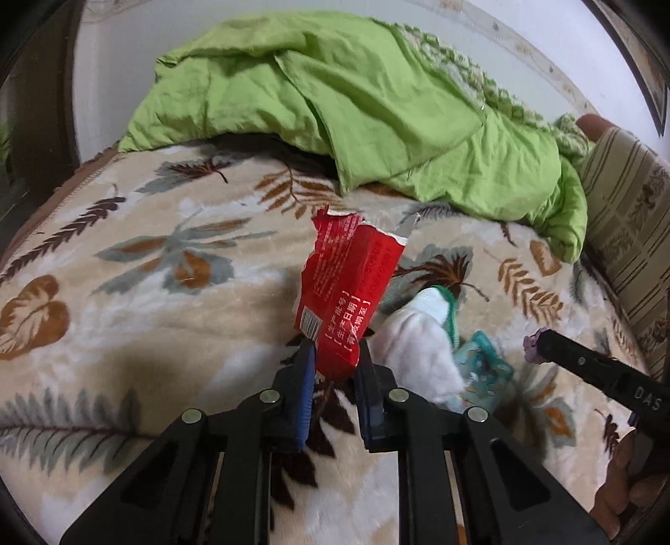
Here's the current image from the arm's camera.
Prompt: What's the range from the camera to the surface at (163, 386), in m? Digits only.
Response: 0.122

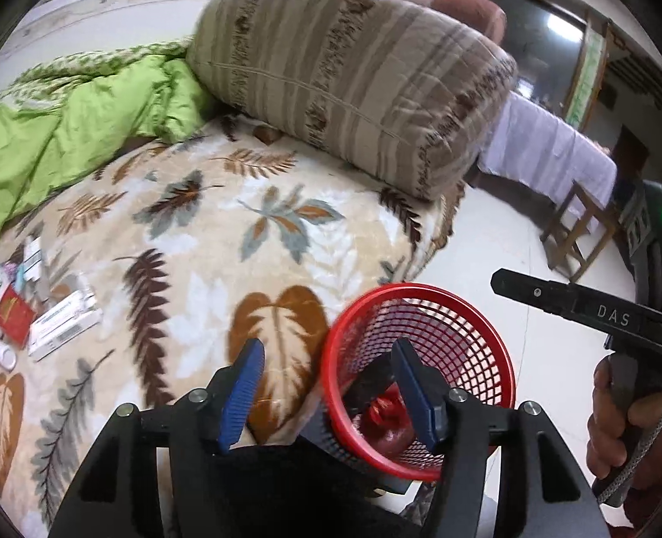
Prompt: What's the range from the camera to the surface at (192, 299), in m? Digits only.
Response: 0.238

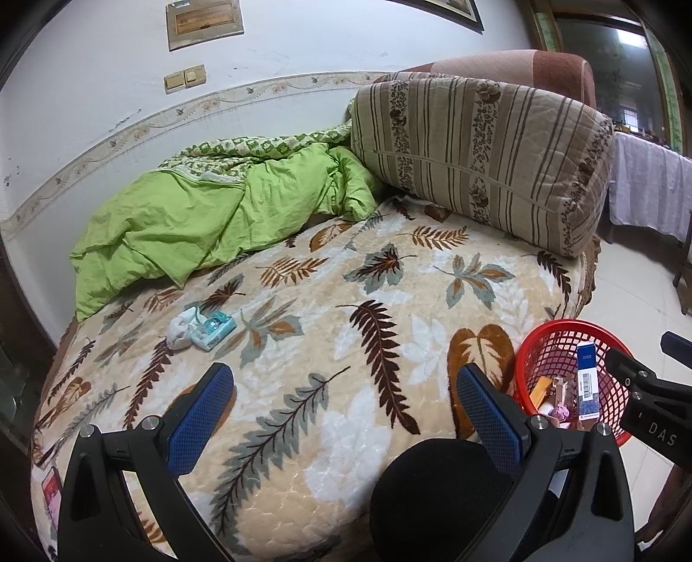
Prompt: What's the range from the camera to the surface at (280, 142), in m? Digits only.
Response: 0.820

